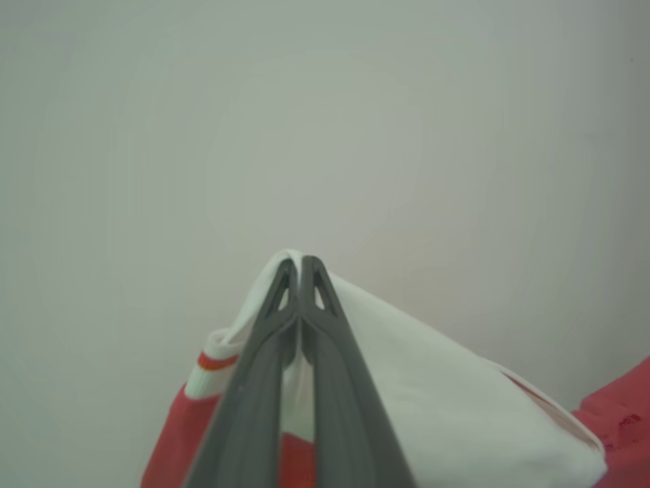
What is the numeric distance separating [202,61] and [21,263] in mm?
261

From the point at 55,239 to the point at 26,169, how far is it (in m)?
0.07

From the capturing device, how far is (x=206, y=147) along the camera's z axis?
334 mm

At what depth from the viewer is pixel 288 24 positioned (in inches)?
13.71

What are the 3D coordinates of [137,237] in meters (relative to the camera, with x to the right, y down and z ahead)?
(-0.186, -0.007, 0.310)

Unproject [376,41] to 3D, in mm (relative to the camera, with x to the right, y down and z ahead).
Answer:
(59, -230, 384)

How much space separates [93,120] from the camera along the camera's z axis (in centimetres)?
29.1

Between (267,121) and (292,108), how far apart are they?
3.2 cm

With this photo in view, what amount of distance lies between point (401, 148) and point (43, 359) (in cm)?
45.2

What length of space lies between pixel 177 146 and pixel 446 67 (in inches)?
13.05

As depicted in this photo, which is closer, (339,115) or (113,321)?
(113,321)

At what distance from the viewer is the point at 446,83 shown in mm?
420

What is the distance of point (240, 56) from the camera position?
335 millimetres

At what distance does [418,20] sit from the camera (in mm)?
397

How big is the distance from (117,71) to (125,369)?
0.967ft

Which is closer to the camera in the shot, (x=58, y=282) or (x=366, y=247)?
(x=58, y=282)

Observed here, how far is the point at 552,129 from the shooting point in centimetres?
47.8

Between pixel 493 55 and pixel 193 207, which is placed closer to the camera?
pixel 193 207

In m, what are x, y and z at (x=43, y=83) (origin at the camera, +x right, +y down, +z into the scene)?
(-0.255, -0.148, 0.274)

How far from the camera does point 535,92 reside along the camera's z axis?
18.12 inches

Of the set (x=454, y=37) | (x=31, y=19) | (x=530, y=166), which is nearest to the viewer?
(x=31, y=19)

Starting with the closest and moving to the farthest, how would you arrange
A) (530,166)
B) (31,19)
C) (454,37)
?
1. (31,19)
2. (454,37)
3. (530,166)

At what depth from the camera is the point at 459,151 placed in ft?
1.45
